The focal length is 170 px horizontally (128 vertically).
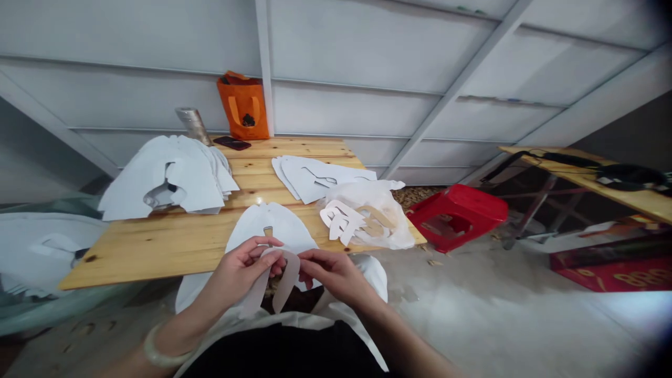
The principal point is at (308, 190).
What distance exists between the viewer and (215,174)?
455 millimetres

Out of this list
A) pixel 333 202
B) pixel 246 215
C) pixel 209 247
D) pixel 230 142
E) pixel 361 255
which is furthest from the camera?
pixel 230 142

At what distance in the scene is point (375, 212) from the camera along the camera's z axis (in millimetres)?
481

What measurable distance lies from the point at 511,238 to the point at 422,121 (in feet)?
4.709

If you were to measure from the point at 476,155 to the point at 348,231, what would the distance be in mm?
1668

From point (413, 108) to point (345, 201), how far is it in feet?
3.008

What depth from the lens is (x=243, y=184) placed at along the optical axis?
1.838ft

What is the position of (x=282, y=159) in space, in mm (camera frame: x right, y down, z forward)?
(-106, -168, 676)

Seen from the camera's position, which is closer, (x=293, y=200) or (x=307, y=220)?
(x=307, y=220)

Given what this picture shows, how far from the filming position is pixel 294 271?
9.74 inches

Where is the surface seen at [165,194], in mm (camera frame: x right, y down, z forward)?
(-361, 16, 417)

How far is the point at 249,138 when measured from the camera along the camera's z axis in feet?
2.587

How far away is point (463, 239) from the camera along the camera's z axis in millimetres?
1104

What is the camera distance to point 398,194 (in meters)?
1.565

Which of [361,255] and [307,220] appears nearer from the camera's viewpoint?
[307,220]

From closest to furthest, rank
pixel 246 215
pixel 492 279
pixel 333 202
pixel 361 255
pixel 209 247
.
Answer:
pixel 209 247 < pixel 246 215 < pixel 333 202 < pixel 361 255 < pixel 492 279

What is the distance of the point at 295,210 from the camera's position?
0.487 meters

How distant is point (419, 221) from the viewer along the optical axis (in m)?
1.151

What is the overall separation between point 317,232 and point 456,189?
111.9 centimetres

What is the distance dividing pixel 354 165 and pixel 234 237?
57.2 centimetres

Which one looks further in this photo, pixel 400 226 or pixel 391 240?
pixel 400 226

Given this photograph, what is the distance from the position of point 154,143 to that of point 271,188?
36.0 centimetres

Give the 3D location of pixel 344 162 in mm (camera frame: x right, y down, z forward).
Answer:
(152, -155, 714)
